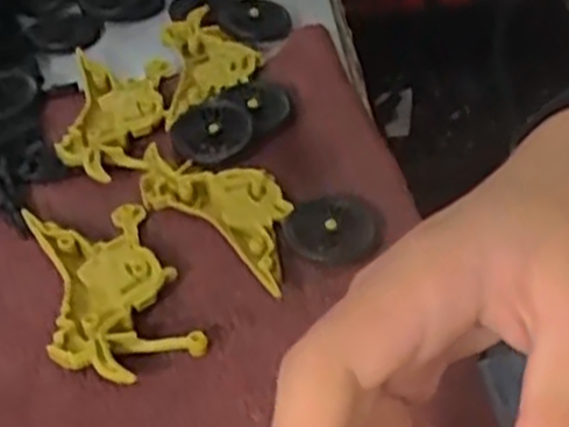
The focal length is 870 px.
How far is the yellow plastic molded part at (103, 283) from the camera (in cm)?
33.9
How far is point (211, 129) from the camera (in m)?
0.403
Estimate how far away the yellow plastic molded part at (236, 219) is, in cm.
36.7
